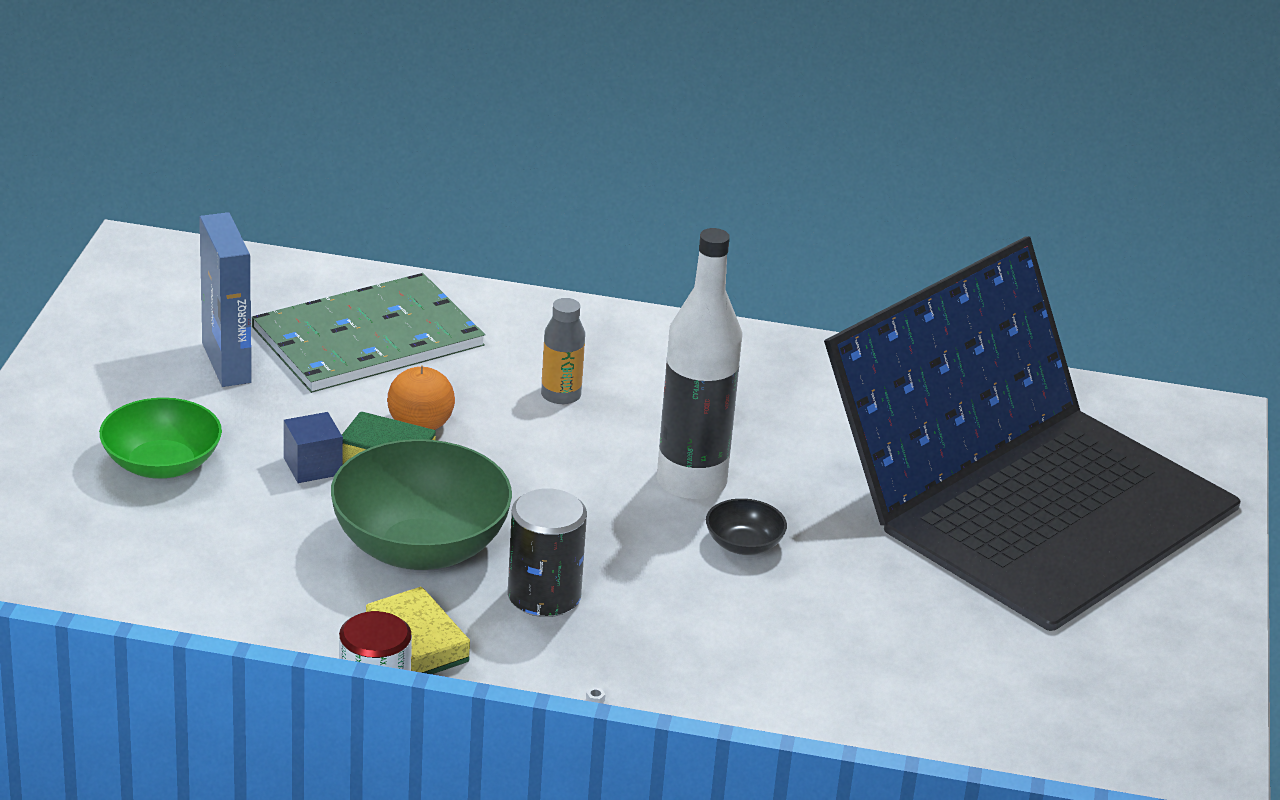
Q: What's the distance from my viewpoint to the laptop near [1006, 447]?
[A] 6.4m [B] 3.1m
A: B
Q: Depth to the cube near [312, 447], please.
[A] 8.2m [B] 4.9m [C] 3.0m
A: C
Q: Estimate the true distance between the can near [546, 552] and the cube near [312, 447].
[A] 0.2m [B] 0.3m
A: B
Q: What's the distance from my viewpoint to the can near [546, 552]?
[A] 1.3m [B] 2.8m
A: B
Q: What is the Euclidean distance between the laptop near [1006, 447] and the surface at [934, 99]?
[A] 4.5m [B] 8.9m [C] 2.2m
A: C
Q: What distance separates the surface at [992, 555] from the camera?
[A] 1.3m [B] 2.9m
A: B
